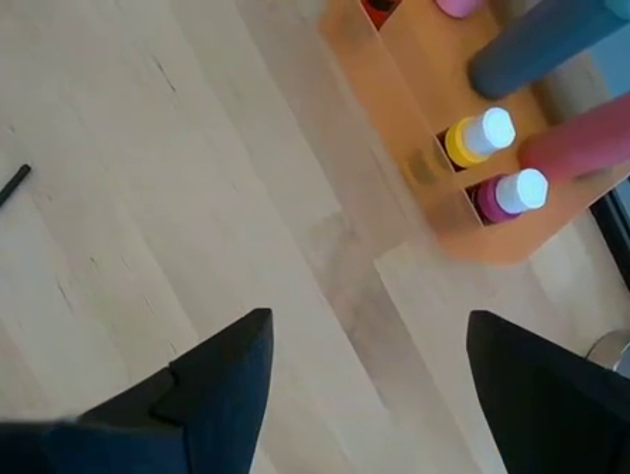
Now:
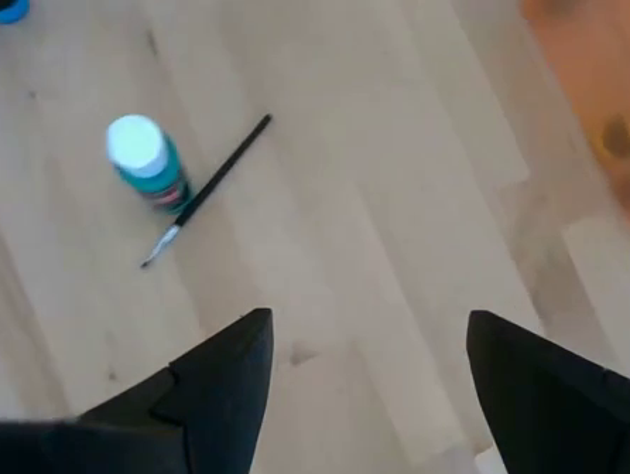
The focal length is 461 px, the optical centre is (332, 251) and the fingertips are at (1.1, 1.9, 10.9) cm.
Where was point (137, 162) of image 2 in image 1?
out of view
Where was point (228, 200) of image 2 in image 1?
out of view
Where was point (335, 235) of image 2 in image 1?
[120, 292]
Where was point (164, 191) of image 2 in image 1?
out of view
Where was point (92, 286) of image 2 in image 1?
out of view
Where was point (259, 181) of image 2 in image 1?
[17, 240]
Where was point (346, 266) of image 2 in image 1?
[137, 325]
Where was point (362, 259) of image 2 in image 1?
[155, 315]
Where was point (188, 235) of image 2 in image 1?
out of view
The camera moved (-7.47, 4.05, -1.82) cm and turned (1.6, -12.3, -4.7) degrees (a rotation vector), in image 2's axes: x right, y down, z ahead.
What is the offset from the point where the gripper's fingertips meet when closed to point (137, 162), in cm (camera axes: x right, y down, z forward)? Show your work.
Match in image 1: out of view, so can't triangulate
Depth ≈ 22.4 cm
Right of the camera = (x − centre x) × depth / focal length = (137 − 332) × 22.4 / 461 = -9.5 cm
Down from the camera = (y − centre y) × depth / focal length = (162 − 251) × 22.4 / 461 = -4.3 cm
From the fingertips = (right, down, depth) − fingertips = (-9.5, -4.3, 22.4) − (1.1, 1.9, 10.9) = (-10.6, -6.2, 11.5) cm
Between the fingers? no
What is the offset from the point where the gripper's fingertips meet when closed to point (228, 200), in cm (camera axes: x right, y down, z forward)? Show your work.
Match in image 1: out of view, so can't triangulate
Depth ≈ 32.7 cm
Right of the camera = (x − centre x) × depth / focal length = (228 − 332) × 32.7 / 461 = -7.4 cm
Down from the camera = (y − centre y) × depth / focal length = (200 − 251) × 32.7 / 461 = -3.6 cm
From the fingertips = (right, down, depth) − fingertips = (-7.4, -3.6, 32.7) − (1.1, 1.9, 10.9) = (-8.5, -5.5, 21.8) cm
Between the fingers? no
